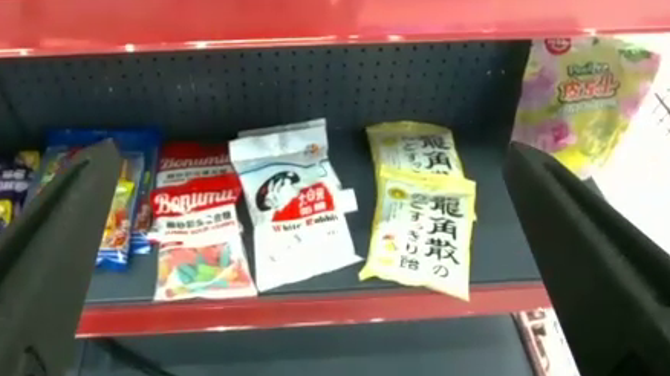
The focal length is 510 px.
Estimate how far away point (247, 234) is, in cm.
67.6
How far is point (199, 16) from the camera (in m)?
0.321
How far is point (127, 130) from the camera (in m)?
0.788
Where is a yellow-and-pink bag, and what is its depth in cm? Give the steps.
Location: (580, 90)
Opposite edges: (526, 65), (630, 119)
Apparent span = √((630 - 526)² + (119 - 65)²) = 117 px
Real span ≈ 16.9 cm
Depth = focal length · real span / apparent span = 510 · 16.9 / 117 = 73.7 cm
